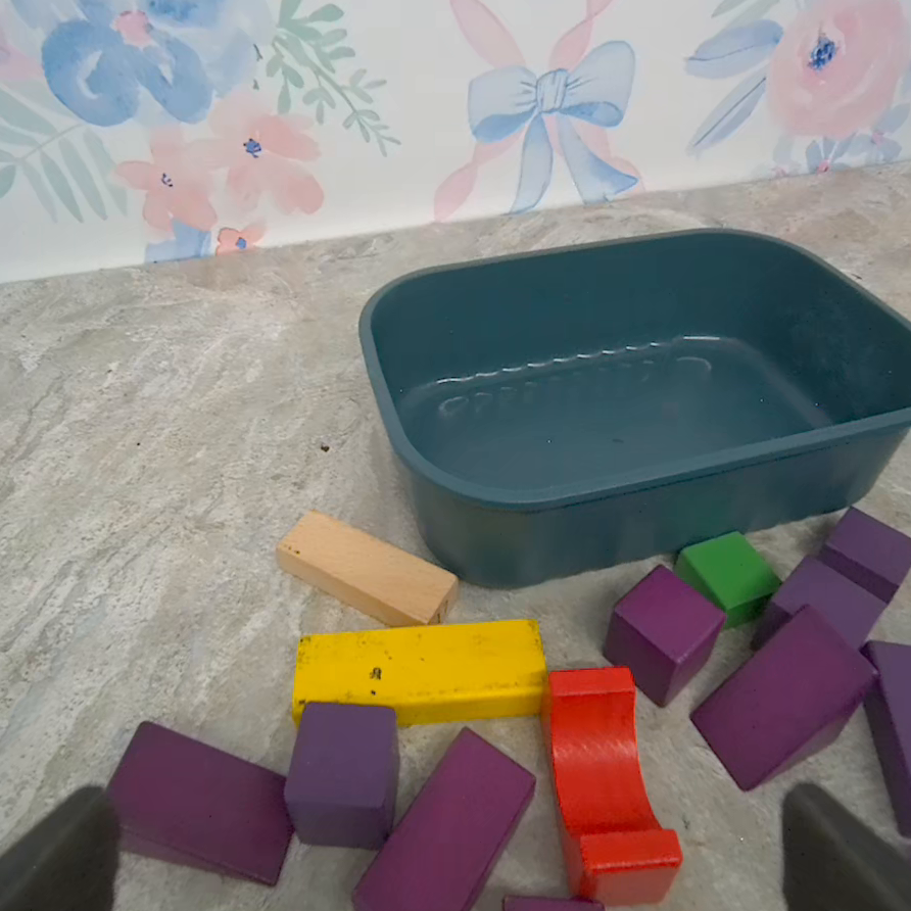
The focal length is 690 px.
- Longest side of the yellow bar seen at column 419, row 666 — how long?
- 9 cm.
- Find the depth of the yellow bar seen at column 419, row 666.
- 25 cm.
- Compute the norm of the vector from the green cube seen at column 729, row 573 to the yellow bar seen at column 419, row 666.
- 13 cm.
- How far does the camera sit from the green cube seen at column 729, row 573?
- 27 cm.
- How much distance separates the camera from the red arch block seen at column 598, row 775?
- 22 cm.
